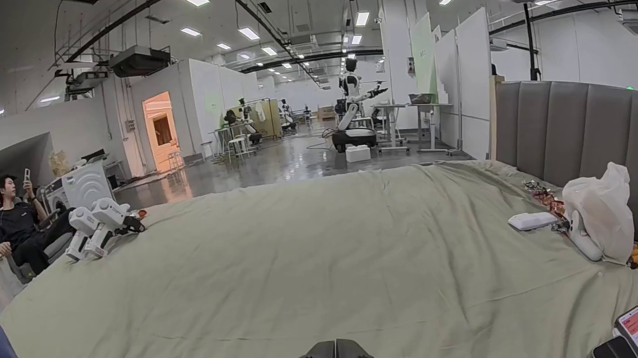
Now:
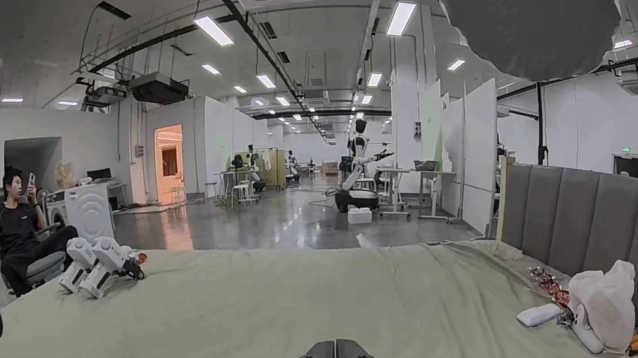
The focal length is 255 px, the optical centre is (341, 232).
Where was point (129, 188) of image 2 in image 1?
[126, 164]
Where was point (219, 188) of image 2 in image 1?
[215, 146]
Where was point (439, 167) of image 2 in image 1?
[435, 99]
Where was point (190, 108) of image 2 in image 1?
[175, 73]
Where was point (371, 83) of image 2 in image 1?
[359, 23]
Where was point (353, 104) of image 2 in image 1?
[344, 46]
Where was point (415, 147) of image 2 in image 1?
[410, 82]
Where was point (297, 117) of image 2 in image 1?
[286, 65]
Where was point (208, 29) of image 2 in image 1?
out of view
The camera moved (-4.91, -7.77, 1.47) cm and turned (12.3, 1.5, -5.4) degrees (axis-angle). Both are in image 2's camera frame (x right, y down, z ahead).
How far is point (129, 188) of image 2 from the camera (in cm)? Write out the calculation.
Same point in image 1: (126, 164)
Lens distortion: too large to triangulate
Depth: about 533.8 cm
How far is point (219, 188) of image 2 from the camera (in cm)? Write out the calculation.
Same point in image 1: (215, 146)
Lens distortion: too large to triangulate
Depth: about 637.0 cm
